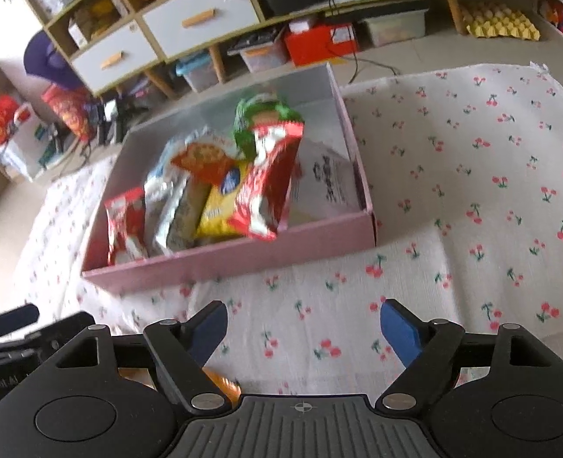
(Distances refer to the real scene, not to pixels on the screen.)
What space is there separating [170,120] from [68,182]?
26.5 centimetres

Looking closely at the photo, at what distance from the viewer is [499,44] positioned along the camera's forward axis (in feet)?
2.507

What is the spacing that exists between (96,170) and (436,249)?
18.53 inches

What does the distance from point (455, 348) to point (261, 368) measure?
159mm

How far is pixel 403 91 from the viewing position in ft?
0.996

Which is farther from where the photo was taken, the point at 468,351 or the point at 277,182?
the point at 277,182

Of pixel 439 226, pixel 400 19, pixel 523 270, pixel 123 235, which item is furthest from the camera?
pixel 400 19

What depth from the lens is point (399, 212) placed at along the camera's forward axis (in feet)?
0.769

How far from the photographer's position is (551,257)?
168 millimetres

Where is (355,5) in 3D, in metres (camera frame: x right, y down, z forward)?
(0.209, -0.671, 0.795)

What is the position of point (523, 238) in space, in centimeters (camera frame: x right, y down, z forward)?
(17.0, 0.7, 18.5)

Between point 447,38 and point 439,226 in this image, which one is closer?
point 439,226

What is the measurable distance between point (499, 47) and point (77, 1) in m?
1.428

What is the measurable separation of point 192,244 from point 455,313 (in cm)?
20.4

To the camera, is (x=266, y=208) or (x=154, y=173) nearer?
(x=266, y=208)

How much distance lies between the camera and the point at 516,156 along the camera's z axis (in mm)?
218

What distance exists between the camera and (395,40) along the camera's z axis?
910mm

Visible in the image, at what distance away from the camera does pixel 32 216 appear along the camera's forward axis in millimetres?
1260

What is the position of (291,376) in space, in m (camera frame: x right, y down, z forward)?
(0.005, 0.095, 0.197)

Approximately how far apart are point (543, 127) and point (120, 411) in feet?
1.120

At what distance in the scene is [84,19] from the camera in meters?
0.891

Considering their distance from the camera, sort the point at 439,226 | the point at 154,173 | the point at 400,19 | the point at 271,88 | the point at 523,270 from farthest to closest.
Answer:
the point at 400,19 > the point at 271,88 > the point at 154,173 > the point at 439,226 > the point at 523,270

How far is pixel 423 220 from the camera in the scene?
0.223 m
